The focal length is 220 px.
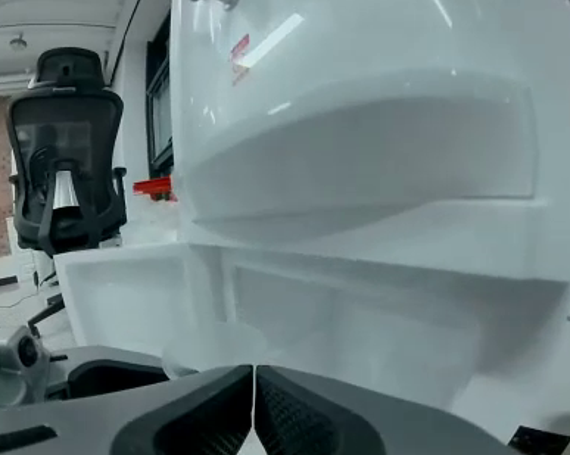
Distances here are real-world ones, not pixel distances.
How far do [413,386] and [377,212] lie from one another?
0.324 meters

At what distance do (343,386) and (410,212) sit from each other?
2.87 inches

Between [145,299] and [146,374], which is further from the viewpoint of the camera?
[145,299]

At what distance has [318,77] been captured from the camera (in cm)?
12.8

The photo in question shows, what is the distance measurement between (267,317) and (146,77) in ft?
9.441

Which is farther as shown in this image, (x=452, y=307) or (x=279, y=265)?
(x=452, y=307)

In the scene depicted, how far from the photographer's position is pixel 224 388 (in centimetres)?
7.4

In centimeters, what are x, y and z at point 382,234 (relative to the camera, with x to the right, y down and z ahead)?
(3.7, 0.2, 8.1)

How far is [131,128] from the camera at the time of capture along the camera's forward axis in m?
1.903

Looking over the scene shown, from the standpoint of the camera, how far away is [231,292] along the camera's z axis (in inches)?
9.81

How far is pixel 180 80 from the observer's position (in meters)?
0.213

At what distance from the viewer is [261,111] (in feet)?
0.544

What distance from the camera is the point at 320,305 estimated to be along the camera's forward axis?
0.342m

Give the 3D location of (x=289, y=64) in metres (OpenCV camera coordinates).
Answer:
(0.005, -0.115, 0.143)

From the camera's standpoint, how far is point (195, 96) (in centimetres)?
21.4

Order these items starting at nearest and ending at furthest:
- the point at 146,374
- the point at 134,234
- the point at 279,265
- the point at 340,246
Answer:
1. the point at 340,246
2. the point at 146,374
3. the point at 279,265
4. the point at 134,234

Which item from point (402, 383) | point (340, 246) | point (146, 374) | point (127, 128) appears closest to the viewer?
point (340, 246)

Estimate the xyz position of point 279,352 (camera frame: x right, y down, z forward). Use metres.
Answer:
(-0.006, 0.186, 0.298)

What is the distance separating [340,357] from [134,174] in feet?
7.786

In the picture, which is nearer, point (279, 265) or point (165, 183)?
point (279, 265)

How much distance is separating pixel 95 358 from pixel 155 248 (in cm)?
16.6

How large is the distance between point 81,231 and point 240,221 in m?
0.959

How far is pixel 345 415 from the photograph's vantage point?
5.7 cm
